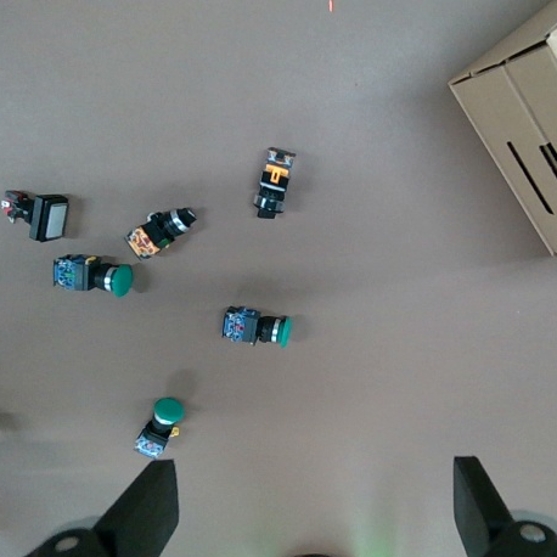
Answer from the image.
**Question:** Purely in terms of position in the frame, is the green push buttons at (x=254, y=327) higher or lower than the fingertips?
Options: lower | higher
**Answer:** higher

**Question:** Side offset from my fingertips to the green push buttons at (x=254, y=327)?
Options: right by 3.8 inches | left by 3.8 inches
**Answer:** left by 3.8 inches

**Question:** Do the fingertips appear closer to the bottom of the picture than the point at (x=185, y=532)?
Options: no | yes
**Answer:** no

